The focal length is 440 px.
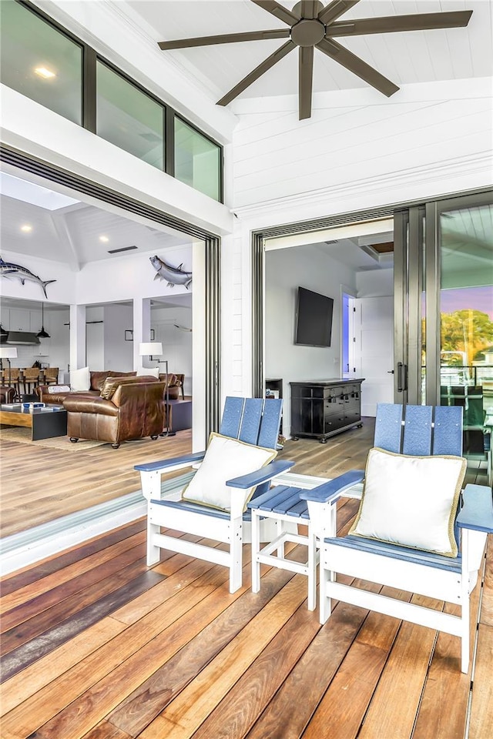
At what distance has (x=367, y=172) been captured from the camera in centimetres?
351

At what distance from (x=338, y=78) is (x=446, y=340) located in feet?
7.14

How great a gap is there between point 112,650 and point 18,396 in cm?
960

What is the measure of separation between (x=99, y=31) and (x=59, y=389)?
658 centimetres

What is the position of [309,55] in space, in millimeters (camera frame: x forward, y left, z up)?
(2514, -355, 1777)

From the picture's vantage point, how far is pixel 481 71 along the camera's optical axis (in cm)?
300

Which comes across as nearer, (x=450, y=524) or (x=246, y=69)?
(x=450, y=524)

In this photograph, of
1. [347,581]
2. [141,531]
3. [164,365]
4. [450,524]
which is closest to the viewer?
[450,524]

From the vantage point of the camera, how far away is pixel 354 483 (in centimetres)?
224

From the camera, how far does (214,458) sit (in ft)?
8.97

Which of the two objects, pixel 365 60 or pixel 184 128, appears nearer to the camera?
pixel 365 60

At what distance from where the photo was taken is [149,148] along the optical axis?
11.1 ft

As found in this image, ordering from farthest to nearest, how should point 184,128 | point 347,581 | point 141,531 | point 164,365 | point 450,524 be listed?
point 164,365
point 184,128
point 141,531
point 347,581
point 450,524

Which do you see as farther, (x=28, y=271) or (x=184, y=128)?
(x=28, y=271)

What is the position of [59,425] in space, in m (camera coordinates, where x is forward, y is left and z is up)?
(6.46, 2.72, -0.81)

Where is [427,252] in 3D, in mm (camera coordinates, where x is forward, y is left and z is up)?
(3258, -1325, 856)

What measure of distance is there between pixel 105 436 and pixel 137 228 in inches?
180

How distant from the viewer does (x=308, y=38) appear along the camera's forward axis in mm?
2352

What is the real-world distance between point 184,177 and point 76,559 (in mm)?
2980

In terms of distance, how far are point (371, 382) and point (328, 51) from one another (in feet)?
22.7

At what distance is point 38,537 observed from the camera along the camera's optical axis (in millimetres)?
2672

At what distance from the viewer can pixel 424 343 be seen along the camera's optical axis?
3295 millimetres

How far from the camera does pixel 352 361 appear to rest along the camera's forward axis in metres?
8.98
